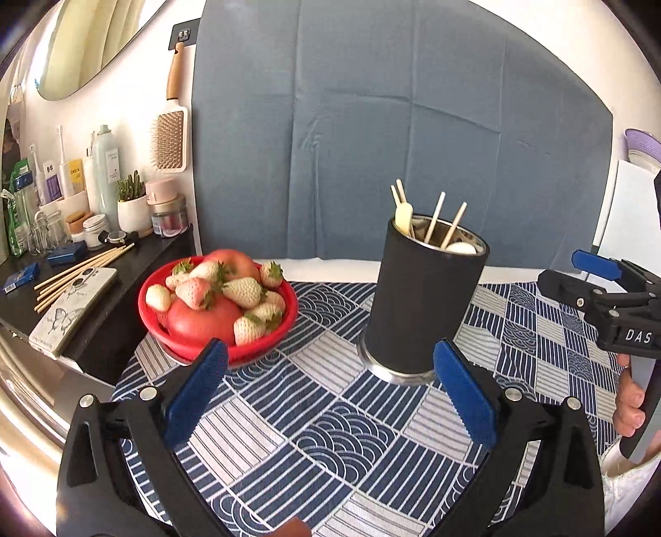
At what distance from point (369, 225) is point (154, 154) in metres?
0.42

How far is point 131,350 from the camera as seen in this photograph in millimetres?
236

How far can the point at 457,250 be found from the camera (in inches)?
10.02

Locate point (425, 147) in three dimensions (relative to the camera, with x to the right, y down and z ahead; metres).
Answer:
(0.169, -0.213, 0.388)

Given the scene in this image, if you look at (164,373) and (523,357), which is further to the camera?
(523,357)

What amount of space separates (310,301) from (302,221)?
153 millimetres

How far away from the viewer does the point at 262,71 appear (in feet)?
1.02

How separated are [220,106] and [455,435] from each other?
559mm

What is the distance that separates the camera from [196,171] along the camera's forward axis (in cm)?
38.8

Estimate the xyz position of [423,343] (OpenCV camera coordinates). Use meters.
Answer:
(0.095, 0.076, 0.236)

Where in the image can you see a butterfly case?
(72, 306)

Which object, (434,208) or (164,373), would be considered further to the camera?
(434,208)

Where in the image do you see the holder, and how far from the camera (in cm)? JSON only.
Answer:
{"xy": [426, 306], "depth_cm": 21.5}

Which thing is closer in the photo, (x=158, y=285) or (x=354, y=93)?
(x=158, y=285)

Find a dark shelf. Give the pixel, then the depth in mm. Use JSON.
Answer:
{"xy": [115, 288], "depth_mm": 245}

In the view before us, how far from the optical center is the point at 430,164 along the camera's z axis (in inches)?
15.91

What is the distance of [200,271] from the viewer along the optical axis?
0.23 m

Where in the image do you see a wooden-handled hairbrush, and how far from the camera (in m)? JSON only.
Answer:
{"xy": [170, 124], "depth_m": 0.318}

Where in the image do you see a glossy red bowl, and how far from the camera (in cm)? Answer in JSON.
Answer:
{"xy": [265, 339], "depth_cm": 21.4}

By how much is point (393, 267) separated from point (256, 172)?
30.2 cm

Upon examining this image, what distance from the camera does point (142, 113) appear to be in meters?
0.31

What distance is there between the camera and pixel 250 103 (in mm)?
340
